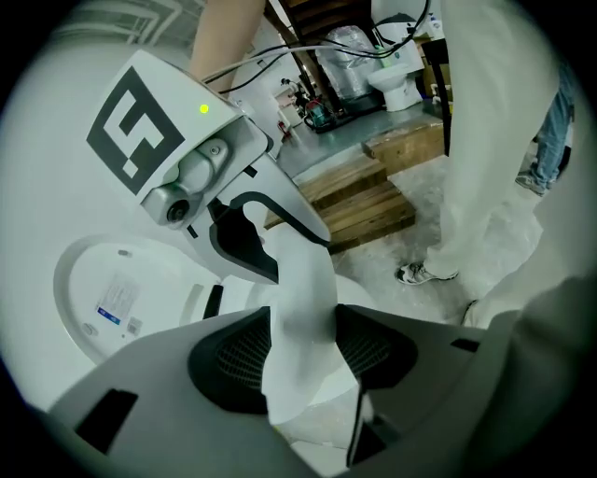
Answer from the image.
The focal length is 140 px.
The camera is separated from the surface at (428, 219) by 25.4 inches.
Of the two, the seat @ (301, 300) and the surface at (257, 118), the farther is the surface at (257, 118).
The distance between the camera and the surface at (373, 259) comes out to 27.9 inches.
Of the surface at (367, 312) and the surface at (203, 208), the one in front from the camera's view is the surface at (367, 312).
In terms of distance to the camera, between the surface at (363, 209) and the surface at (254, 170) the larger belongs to the surface at (363, 209).
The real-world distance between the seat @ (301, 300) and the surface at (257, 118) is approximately 114.5 inches.
